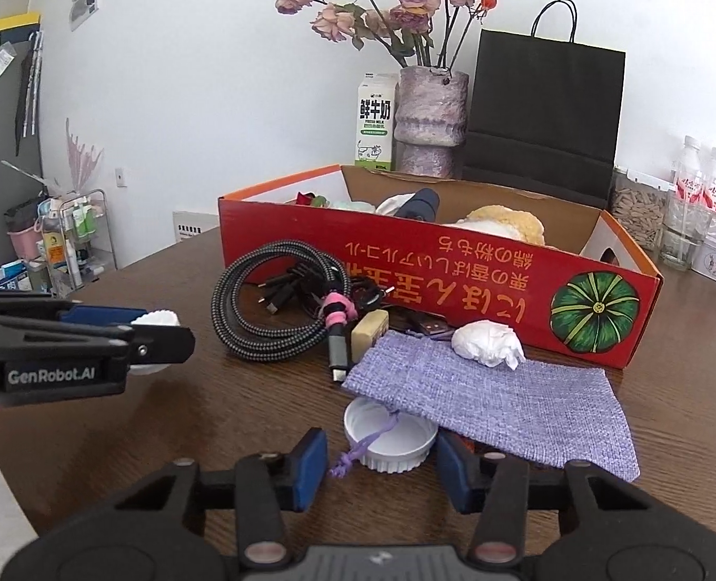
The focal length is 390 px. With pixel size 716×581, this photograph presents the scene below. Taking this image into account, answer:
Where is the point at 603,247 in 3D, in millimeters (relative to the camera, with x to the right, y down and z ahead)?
(238, -50, 330)

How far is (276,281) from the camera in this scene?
27.0 cm

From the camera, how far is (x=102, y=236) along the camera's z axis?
61.28 inches

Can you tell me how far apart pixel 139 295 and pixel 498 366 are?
29.5 cm

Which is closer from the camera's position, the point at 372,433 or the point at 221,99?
the point at 372,433

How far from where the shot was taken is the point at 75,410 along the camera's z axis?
0.176m

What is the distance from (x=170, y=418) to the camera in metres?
0.179

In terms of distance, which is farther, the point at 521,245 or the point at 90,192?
the point at 90,192

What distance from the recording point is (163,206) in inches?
50.23

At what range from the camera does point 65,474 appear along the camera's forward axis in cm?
13.6

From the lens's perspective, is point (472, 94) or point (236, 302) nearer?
point (236, 302)

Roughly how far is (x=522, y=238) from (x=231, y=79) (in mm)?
971

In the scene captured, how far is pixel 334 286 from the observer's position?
0.786 ft

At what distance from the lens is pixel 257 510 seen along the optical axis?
0.065 metres

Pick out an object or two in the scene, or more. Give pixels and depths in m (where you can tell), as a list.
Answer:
- white lid [390, 439]: 0.149 m
- purple woven pouch [493, 402]: 0.175 m
- coiled braided cable [277, 302]
- dark wooden counter [698, 386]: 0.202 m
- red cardboard box [487, 286]: 0.237 m

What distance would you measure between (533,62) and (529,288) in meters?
0.521

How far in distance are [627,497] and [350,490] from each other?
11.1 centimetres

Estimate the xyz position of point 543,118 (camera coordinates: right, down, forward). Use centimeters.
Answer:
(29.4, -29.4, 54.7)
